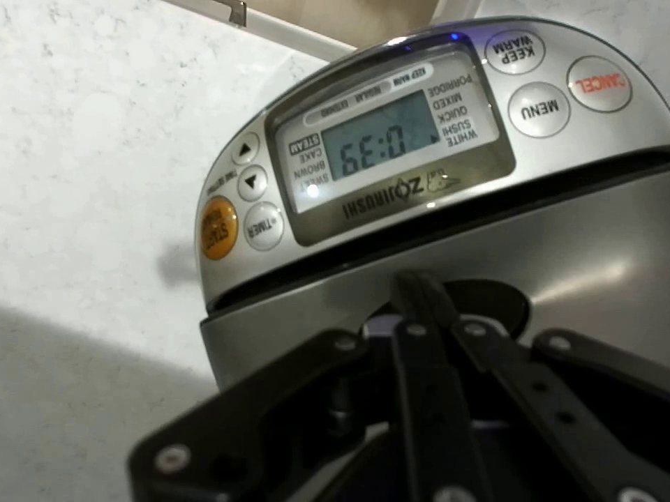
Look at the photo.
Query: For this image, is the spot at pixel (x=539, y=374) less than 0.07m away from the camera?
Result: no
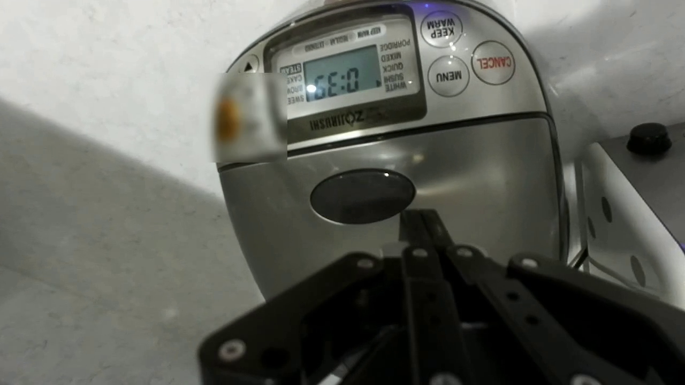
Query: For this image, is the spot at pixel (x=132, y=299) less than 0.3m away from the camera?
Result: no
